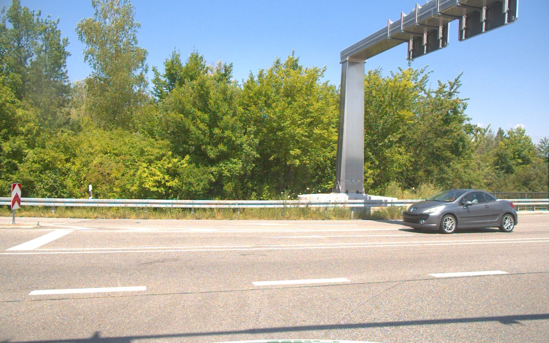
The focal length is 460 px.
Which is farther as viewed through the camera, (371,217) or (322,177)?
(322,177)

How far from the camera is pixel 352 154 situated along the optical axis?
23535 millimetres

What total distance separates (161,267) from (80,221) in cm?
1133

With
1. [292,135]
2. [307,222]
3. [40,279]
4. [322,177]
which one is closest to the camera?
[40,279]

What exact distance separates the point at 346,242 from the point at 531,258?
4076mm

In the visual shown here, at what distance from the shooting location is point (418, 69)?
34276 mm

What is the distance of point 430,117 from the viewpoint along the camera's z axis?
96.4 feet

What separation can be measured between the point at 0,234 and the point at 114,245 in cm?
425

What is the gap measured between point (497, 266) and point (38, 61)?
25.5 meters

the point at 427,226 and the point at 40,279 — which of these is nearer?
the point at 40,279

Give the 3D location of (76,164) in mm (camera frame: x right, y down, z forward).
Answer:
(-10161, -214, 23129)

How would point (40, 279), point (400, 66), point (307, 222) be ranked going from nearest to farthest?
point (40, 279), point (307, 222), point (400, 66)

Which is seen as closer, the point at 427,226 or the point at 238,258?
the point at 238,258

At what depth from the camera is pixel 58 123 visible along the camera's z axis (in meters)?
25.1

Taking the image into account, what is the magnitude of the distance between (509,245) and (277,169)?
14.1m

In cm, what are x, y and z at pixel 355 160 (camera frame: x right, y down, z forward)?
(392, -38, 2359)

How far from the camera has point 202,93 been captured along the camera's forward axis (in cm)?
2193

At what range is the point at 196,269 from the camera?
772 centimetres

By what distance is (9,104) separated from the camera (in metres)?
22.1

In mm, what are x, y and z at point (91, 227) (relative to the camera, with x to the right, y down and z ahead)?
(-6015, 1802, 14847)

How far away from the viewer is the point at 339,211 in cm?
2111

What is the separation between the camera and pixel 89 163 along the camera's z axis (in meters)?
23.5

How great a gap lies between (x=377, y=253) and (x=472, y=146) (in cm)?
2407
